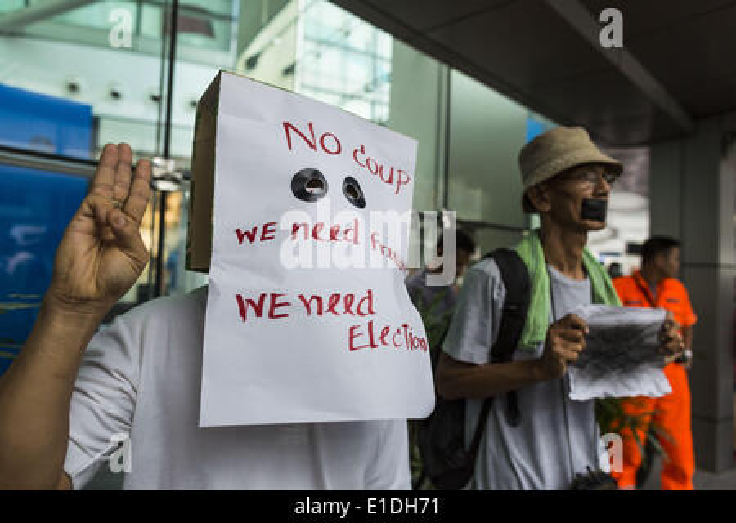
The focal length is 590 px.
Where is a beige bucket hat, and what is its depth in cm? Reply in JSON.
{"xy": [558, 157], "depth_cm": 136.3}
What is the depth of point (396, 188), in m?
0.876
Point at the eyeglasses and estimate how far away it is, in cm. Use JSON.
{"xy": [591, 177], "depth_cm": 136.3}
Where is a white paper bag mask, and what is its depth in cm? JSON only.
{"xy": [303, 262], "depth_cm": 77.3}
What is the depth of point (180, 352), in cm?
79.1
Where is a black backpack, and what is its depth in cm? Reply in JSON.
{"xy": [452, 412], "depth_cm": 138.2}
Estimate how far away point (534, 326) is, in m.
1.281
